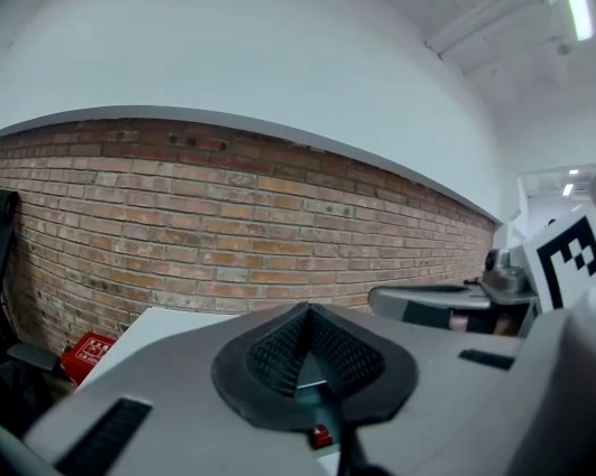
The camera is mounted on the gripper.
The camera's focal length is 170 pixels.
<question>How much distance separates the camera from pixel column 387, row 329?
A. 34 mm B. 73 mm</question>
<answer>B</answer>
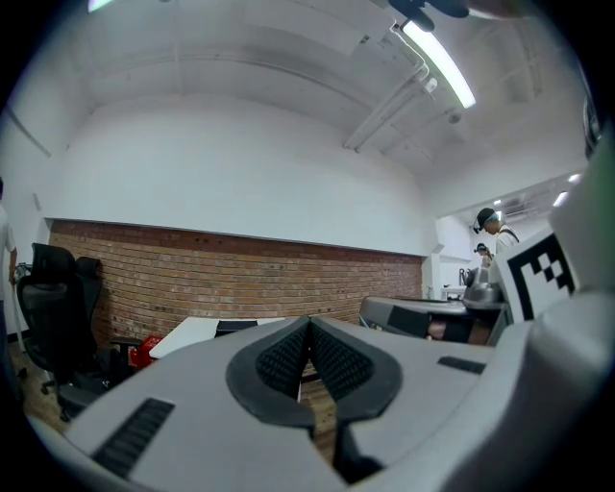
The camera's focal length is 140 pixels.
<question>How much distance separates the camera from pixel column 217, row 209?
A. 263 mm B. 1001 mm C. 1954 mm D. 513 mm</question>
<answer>B</answer>
